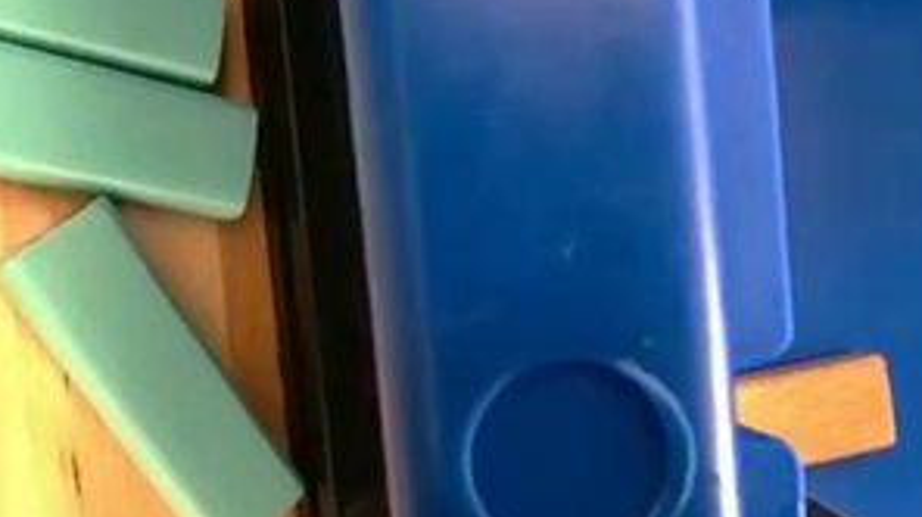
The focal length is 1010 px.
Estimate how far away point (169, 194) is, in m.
0.189
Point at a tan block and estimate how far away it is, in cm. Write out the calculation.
Position in the image: (817, 403)
Opposite edges: (808, 361), (826, 463)
Span in the image = √((826 − 808)² + (463 − 361)²) = 104 px
Actual span ≈ 2.6 cm
Distance from the camera = focal length × actual span ÷ span in the image = 1010 × 2.6 ÷ 104 = 25.2 cm
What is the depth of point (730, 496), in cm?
5.9
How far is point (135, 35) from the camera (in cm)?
18.8
